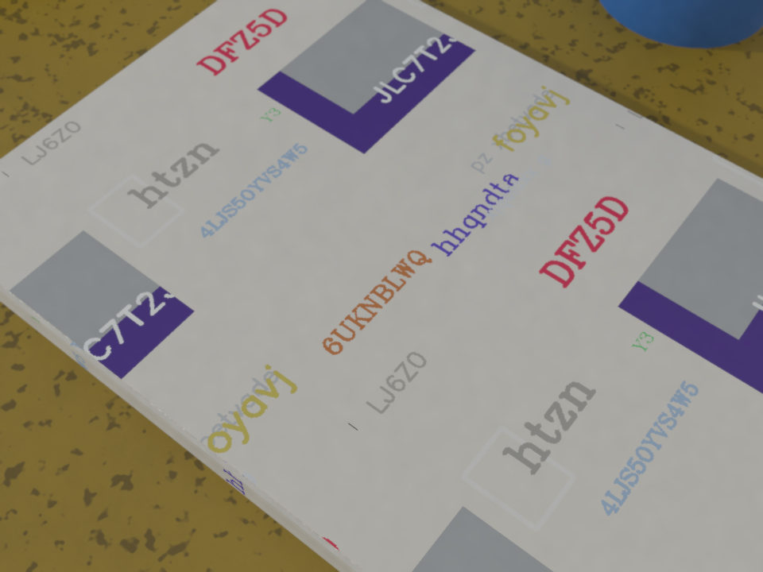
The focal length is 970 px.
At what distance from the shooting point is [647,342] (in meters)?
0.238

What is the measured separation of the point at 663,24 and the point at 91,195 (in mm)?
184

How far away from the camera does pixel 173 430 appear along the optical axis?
0.739 feet

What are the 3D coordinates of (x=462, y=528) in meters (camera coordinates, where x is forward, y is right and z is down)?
(0.210, 0.018, 0.053)

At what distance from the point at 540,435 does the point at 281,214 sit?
90mm

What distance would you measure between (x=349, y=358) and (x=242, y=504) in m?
0.042

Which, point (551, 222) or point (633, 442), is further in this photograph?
point (551, 222)

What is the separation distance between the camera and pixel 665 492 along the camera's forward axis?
21.6 centimetres

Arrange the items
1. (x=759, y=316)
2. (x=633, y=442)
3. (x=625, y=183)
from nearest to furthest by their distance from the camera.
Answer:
1. (x=633, y=442)
2. (x=759, y=316)
3. (x=625, y=183)

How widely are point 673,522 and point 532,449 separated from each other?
3.4cm

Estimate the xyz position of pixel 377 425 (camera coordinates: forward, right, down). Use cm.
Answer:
(22.4, -0.1, 3.2)

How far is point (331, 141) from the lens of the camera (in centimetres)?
27.4

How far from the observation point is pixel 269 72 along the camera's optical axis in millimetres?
289

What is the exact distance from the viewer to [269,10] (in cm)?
30.5

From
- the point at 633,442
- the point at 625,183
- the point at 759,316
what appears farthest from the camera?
the point at 625,183

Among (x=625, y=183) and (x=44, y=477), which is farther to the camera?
(x=625, y=183)

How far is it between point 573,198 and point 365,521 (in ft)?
0.353

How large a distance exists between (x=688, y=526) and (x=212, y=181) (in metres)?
0.149

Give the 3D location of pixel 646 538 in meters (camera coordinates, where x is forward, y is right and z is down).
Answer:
(0.210, 0.057, 0.055)

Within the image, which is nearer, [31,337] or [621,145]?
[31,337]

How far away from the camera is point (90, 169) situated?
0.266m

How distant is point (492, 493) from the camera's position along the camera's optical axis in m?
0.215

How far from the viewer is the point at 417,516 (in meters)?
0.211
